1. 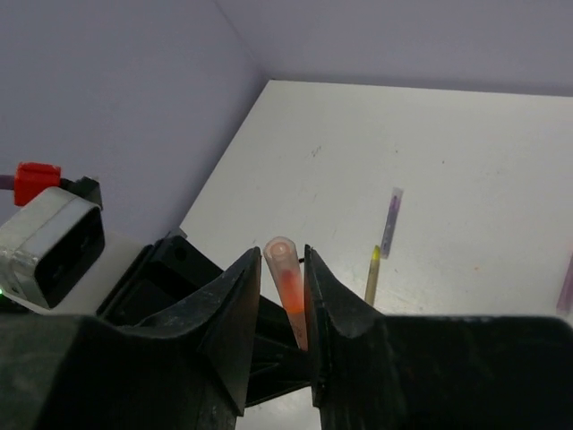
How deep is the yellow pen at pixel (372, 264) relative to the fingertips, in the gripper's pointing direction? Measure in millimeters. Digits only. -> 205
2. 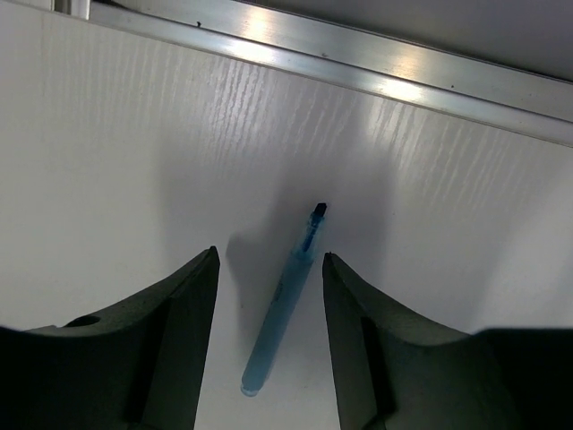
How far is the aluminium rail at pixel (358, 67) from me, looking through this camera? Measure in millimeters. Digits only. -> 142
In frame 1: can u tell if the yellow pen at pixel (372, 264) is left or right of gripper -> right
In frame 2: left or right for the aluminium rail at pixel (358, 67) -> right
